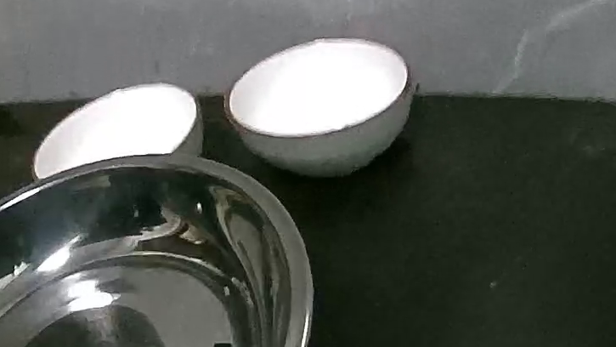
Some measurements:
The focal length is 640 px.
To reach the white bowl at x=320, y=106, does the steel bowl at x=108, y=279 need to go left or right, judging by the image?
(1) left (2) right

(2)

From this view, does the white bowl at x=320, y=106 appear narrower than 10 cm?
(1) No (2) Yes

(2)

In the image, going from the white bowl at x=320, y=106 to the steel bowl at x=108, y=279, is the direction up or down?
(1) down (2) up

(1)

